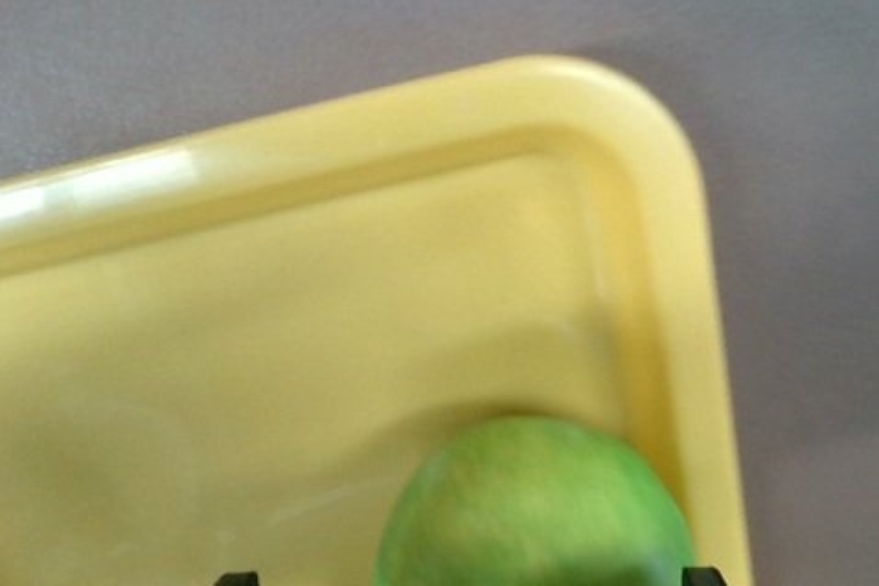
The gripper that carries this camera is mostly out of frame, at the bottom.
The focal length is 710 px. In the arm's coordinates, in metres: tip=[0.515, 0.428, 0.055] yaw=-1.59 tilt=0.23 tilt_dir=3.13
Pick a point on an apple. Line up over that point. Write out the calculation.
Apple: pixel (534, 555)
Spot straight below the gripper: (472, 583)
Error right in the picture ≈ 0.015 m
Error up in the picture ≈ 0.013 m
Picture right, in the arm's axes = (cos(yaw), sin(yaw)) = (cos(-1.59), sin(-1.59)) = (-0.019, -1.000)
Picture up, in the arm's axes = (-sin(yaw), cos(yaw)) = (1.000, -0.019)
Move = error right × picture right + error up × picture up = 0.015 × (-0.019, -1.000) + 0.013 × (1.000, -0.019) = (0.013, -0.015) m
New position = tip + move = (0.515, 0.428) + (0.013, -0.015) = (0.528, 0.413) m
Distance to move = √(0.013² + (-0.015)²) = 0.01985 m
Lined up already (within 0.02 m)? 0.01985 < 0.02, so yes
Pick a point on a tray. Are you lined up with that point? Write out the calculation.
Tray: pixel (206, 340)
Spot straight below the gripper: (472, 583)
Error right in the picture ≈ -0.073 m
Error up in the picture ≈ 0.042 m
Picture right, in the arm's axes = (cos(yaw), sin(yaw)) = (cos(-1.59), sin(-1.59)) = (-0.019, -1.000)
Picture up, in the arm's axes = (-sin(yaw), cos(yaw)) = (1.000, -0.019)
Move = error right × picture right + error up × picture up = -0.073 × (-0.019, -1.000) + 0.042 × (1.000, -0.019) = (0.043, 0.072) m
New position = tip + move = (0.515, 0.428) + (0.043, 0.072) = (0.558, 0.500) m
Distance to move = √(0.043² + 0.072²) = 0.084 m
Lined up (within 0.02 m)? 0.084 ≥ 0.02, so no
